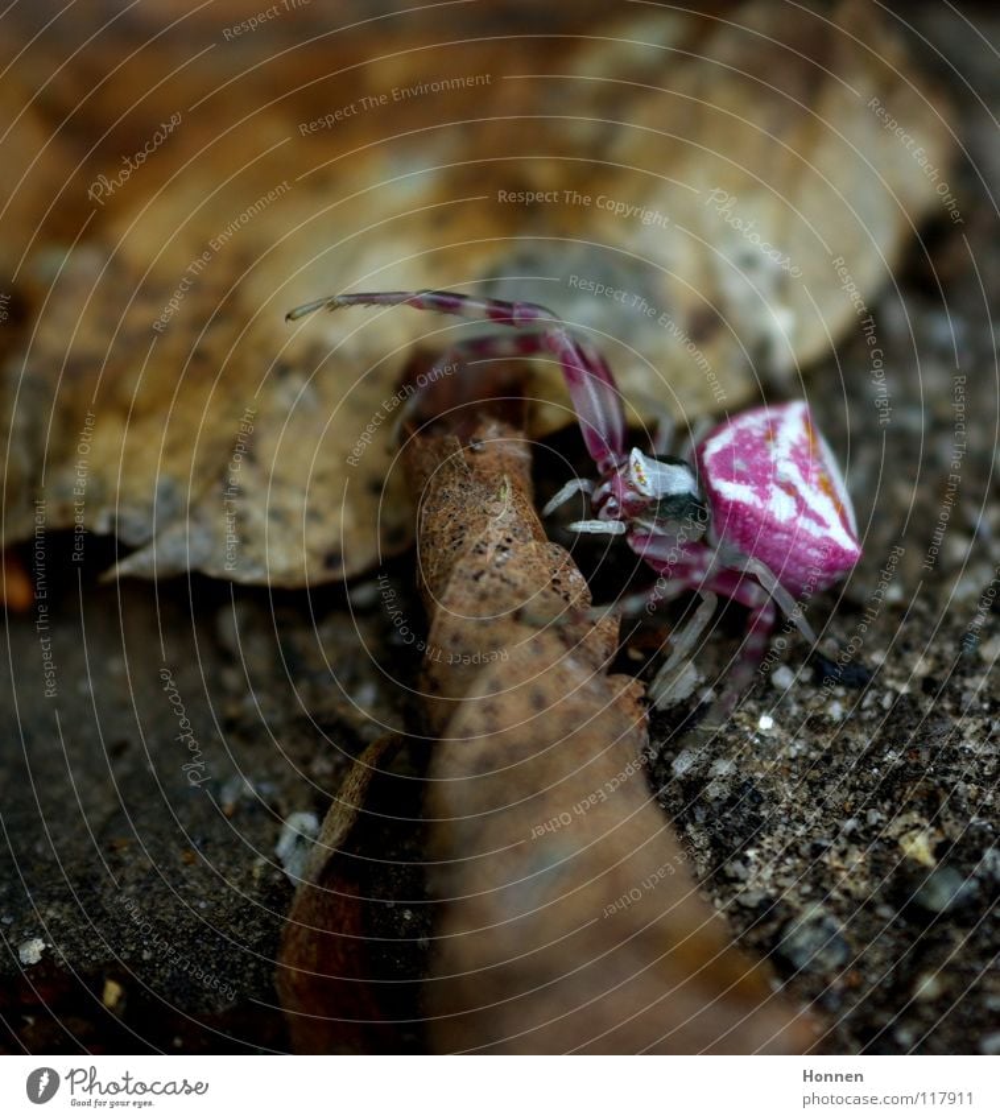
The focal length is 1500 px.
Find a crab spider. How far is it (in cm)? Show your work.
Pixel: (676, 504)
Edges: (347, 294), (826, 587)
Size in pixels = sqrt((826 - 347)^2 + (587 - 294)^2) = 562 px
Actual size: about 1.4 cm
Distance = focal length * actual size / size in pixels = 1500 * 1.4 / 562 = 3.7 cm
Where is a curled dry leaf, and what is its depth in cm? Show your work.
Pixel: (553, 802)
Edges: (442, 438), (632, 1050)
Size in pixels = sqrt((632 - 442)^2 + (1050 - 438)^2) = 641 px
Actual size: about 1.4 cm
Distance = focal length * actual size / size in pixels = 1500 * 1.4 / 641 = 3.3 cm
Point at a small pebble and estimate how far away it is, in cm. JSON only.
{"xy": [297, 843], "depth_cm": 3.7}
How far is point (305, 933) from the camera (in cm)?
3.3
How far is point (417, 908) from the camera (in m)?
0.034
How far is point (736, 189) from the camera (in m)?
0.043
